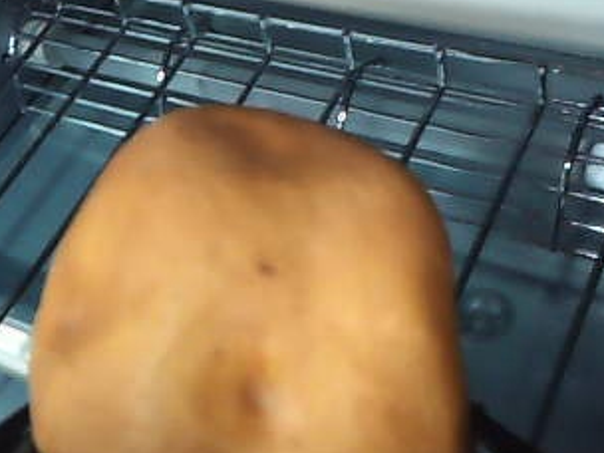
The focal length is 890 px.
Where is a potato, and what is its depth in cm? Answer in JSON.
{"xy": [249, 406], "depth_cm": 9.9}
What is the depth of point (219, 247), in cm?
10.3
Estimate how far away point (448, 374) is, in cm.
11.1
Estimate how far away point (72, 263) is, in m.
0.112
